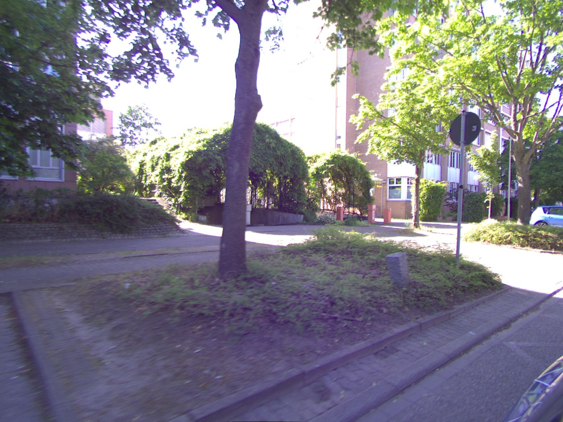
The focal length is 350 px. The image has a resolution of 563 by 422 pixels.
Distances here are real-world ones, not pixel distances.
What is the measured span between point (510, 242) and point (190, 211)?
92.6 ft

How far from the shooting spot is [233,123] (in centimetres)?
472

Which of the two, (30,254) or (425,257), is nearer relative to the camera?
(425,257)

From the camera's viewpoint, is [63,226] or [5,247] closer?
[5,247]

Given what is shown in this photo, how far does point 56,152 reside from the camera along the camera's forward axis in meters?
10.6

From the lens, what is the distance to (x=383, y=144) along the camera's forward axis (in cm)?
1950

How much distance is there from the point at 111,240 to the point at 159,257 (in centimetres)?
344

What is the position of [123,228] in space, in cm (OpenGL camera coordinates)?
(-516, -53, -1119)

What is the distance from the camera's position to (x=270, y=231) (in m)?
14.3

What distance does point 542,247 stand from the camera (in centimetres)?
1216

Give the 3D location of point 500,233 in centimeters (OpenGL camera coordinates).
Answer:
(797, -79, -1315)

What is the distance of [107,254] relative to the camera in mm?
7763

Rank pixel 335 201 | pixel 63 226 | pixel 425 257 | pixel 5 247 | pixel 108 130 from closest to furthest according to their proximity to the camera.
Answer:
pixel 425 257
pixel 5 247
pixel 63 226
pixel 335 201
pixel 108 130

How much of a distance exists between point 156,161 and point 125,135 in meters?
17.6

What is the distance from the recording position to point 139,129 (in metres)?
37.3

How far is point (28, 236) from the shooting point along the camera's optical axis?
371 inches

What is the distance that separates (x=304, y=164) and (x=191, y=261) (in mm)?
16554

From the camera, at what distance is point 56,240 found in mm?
9731

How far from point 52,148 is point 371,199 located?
2378 cm

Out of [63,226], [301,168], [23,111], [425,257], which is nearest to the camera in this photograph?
[425,257]

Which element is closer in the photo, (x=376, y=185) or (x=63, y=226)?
(x=63, y=226)

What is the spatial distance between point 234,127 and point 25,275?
167 inches

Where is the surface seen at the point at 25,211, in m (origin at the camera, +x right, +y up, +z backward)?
(-7.64, -0.02, -10.10)
